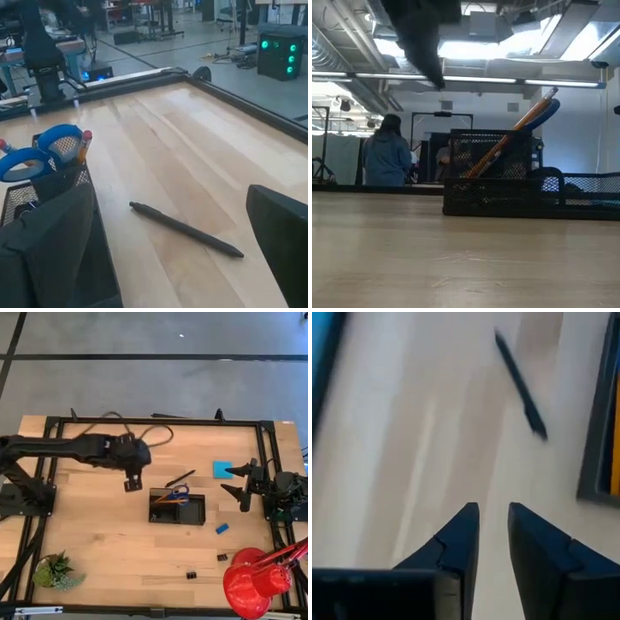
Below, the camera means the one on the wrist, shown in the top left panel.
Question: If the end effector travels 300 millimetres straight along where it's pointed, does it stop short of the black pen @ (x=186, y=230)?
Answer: nope

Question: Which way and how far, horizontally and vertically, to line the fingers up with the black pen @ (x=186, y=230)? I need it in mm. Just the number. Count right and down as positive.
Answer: [+31, +131]

